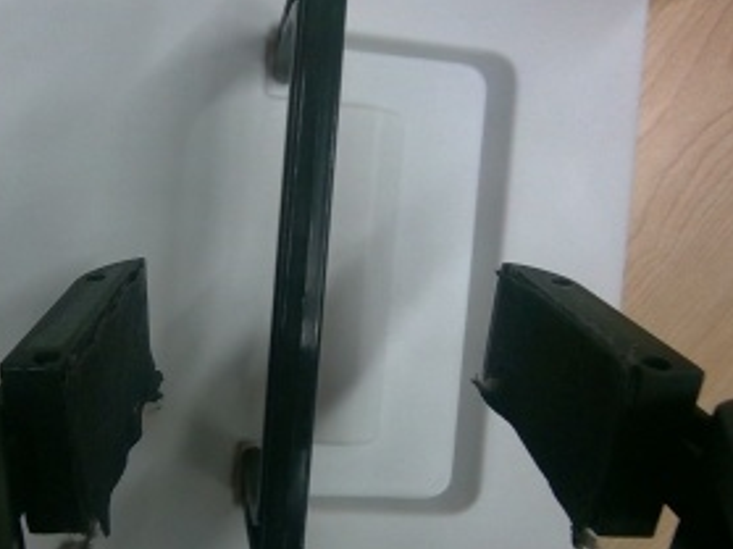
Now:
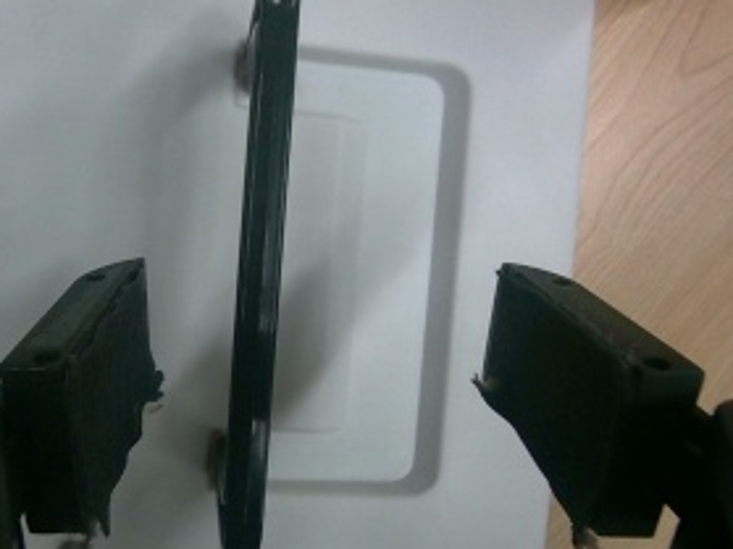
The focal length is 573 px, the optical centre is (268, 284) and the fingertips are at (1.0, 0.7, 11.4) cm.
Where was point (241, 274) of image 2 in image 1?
[280, 275]
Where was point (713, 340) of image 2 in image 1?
out of view
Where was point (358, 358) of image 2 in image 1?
[394, 366]
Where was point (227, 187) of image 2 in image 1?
[256, 182]
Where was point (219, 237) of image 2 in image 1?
[247, 235]
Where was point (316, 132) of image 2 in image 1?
[351, 124]
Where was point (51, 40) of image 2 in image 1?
[69, 28]
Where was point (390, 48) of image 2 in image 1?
[430, 35]
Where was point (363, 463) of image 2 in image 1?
[398, 478]
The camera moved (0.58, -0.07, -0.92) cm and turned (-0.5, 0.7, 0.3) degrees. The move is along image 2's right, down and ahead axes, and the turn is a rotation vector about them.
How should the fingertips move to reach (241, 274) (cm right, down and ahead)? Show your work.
Match in image 1: (280, 275)
Lens distortion: small
Without the rotation = (280, 275) rotated by (0.5, -0.7, -0.3) degrees = (273, 270)
Shift in x = 273 − 241 = 32 px
Pixels from centre = 273 − 268 = 5 px
Depth = (focal length × move right − pixels from centre × move ahead) ÷ shift = (573 × 0.58 − 5 × (-0.92)) ÷ 32 = (332.34 − (-4.6)) ÷ 32 = 336.94 ÷ 32 = 10.5 cm
Right of the camera = (x − centre x) × depth ÷ focal length = (241 − 268) × 10.5 ÷ 573 = -0.5 cm
Down from the camera = (y − centre y) × depth ÷ focal length = (274 − 284) × 10.5 ÷ 573 = -0.2 cm
Offset = (right, down, depth) − fingertips = (-0.5, -0.2, 10.5) − (1.0, 0.7, 11.4) = (-1.5, -0.9, -0.9) cm
Between the fingers? maybe
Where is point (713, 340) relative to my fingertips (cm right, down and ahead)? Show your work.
Match in image 1: out of view, so can't triangulate
Depth ≈ 18.4 cm
Right of the camera ≈ 14.5 cm
Down from the camera ≈ 1.8 cm
Offset = (right, down, depth) − fingertips = (14.5, 1.8, 18.4) − (1.0, 0.7, 11.4) = (13.5, 1.1, 7.0) cm
Between the fingers? no
